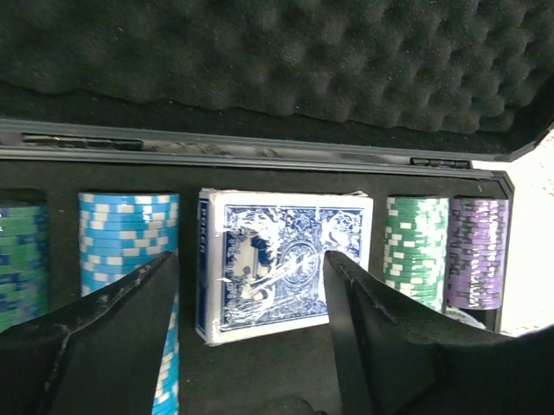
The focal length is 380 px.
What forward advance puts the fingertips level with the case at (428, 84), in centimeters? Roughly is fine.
Approximately 10 centimeters
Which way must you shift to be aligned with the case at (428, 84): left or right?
Right
